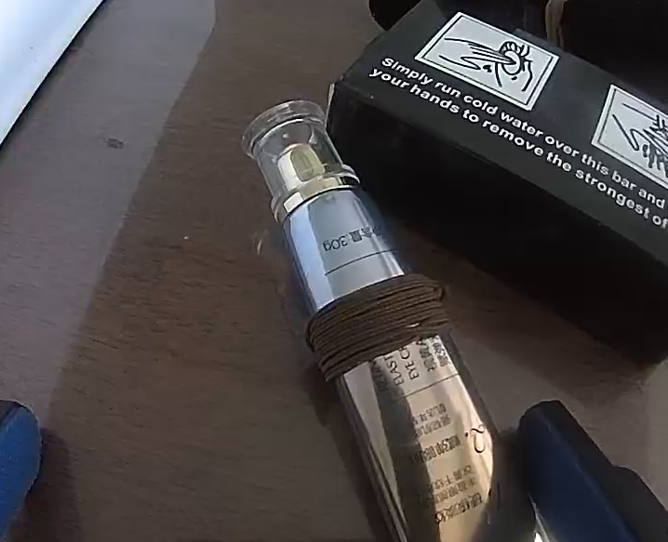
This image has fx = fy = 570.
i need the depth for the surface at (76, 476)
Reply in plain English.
Roughly 10.7 centimeters.
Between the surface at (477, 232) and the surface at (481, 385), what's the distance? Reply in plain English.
They're about 3.6 centimeters apart.
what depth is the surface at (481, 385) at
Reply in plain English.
It's 12.7 centimeters away.
